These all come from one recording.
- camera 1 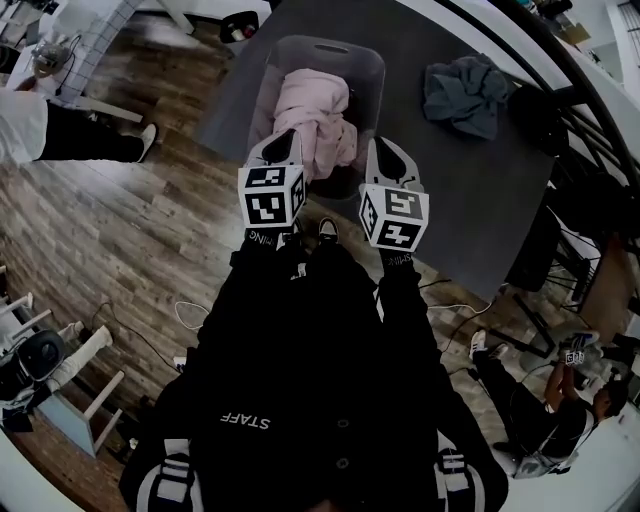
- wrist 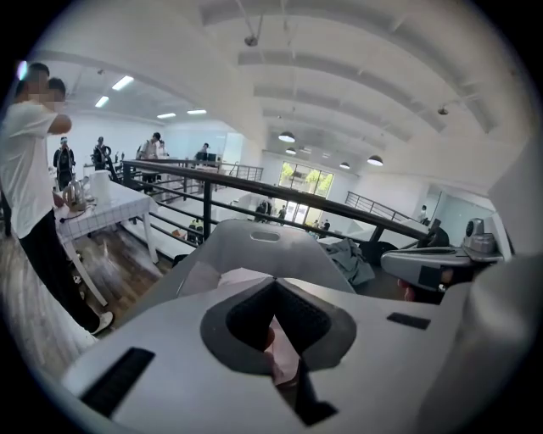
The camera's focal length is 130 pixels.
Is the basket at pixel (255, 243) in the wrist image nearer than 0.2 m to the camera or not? No.
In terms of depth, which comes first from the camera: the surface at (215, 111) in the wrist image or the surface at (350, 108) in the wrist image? The surface at (215, 111) in the wrist image, by the look of it.
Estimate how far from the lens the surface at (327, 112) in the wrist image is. Roughly 3.52 m from the viewpoint.
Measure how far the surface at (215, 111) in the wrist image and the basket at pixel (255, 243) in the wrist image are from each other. Best guess: 3.36 m.
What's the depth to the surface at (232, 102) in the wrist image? Its depth is about 2.65 m.
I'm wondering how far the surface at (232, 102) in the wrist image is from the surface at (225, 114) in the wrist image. 0.44 m
